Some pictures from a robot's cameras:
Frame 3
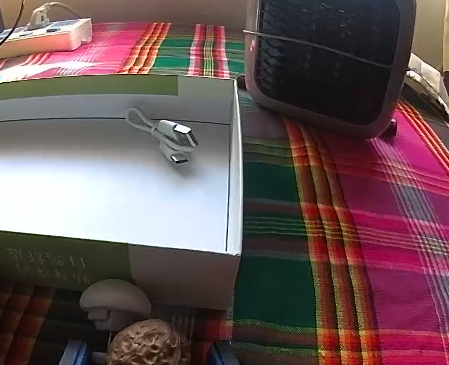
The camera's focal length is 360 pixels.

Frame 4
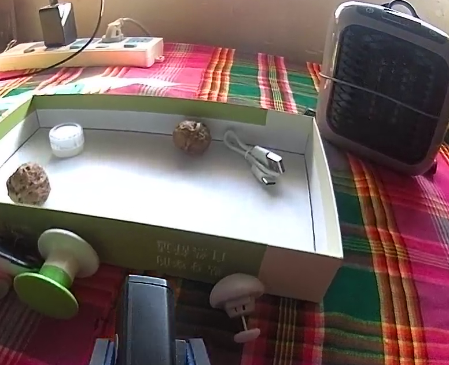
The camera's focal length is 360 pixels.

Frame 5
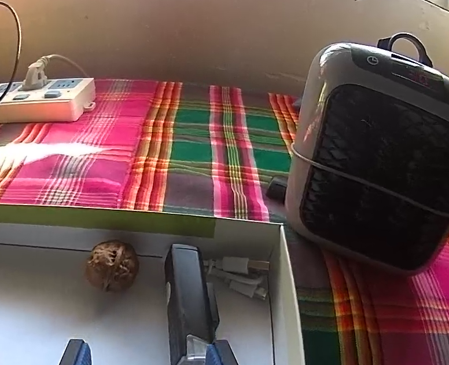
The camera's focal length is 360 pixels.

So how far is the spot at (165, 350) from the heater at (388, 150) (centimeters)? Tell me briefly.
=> ~16.0 cm
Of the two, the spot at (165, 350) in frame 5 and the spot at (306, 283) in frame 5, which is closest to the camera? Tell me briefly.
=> the spot at (165, 350) in frame 5
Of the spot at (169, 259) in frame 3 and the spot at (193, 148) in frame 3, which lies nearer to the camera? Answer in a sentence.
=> The spot at (169, 259) in frame 3 is closer to the camera.
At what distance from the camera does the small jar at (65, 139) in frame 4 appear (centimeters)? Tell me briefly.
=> 25.2 cm or so.
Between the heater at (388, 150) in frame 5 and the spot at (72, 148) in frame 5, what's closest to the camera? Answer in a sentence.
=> The heater at (388, 150) in frame 5 is the nearer one.
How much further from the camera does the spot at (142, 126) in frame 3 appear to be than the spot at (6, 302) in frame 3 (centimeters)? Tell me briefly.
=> Roughly 10.4 cm farther from the camera.
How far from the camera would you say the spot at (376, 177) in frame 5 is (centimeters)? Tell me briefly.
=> Roughly 19.2 cm from the viewpoint.
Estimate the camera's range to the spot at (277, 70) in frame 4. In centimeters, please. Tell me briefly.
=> Around 49.2 cm.
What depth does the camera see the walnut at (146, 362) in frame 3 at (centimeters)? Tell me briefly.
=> 9.3 cm or so.
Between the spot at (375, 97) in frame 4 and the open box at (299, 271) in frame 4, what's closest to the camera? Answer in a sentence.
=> The open box at (299, 271) in frame 4 sits closer.
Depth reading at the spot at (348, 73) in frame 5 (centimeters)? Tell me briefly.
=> Roughly 17.8 cm.
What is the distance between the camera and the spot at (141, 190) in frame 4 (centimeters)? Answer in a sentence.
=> That's 23.4 cm.
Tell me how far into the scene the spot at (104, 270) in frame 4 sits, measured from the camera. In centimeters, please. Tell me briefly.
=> Close to 17.7 cm.
